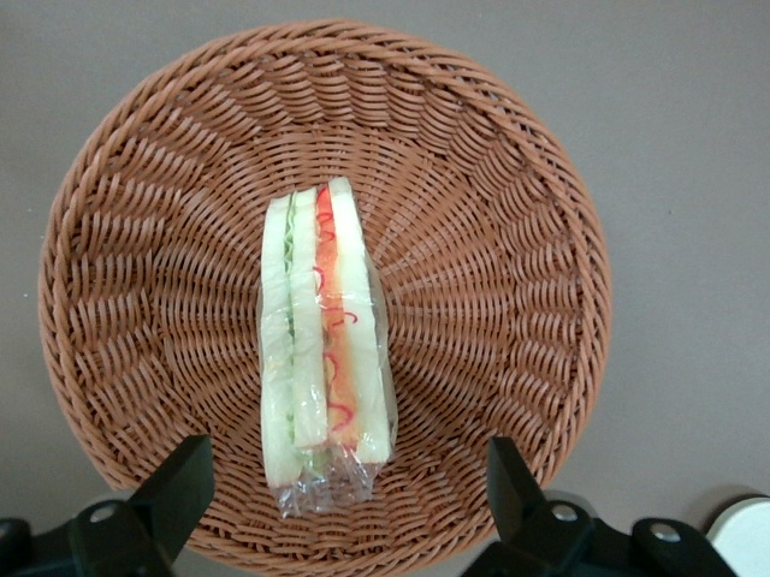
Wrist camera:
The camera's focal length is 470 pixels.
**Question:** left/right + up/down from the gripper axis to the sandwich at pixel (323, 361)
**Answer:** It's 0.5in left and 0.9in up in the gripper's frame.

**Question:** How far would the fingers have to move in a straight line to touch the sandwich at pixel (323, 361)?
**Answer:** 1.4in away.

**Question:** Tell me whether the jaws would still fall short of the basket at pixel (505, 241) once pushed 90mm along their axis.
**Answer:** yes

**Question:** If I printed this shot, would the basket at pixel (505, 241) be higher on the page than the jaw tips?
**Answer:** Yes.

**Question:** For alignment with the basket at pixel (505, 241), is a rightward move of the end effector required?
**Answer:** yes

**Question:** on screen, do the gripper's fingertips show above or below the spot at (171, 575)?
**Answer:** The gripper's fingertips appear above the spot at (171, 575) in the image.

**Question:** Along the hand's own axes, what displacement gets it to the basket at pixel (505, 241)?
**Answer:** The hand-frame displacement from the fingertips to the basket at pixel (505, 241) is 3.2in right, 2.5in up and 4.8in forward.

